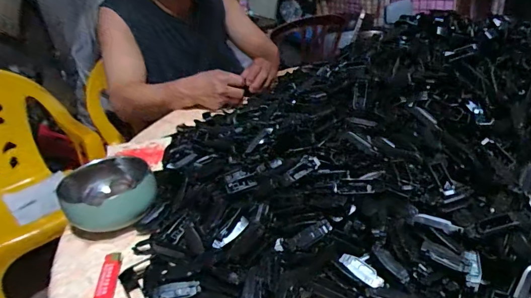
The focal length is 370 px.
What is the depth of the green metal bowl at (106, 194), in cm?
52.6
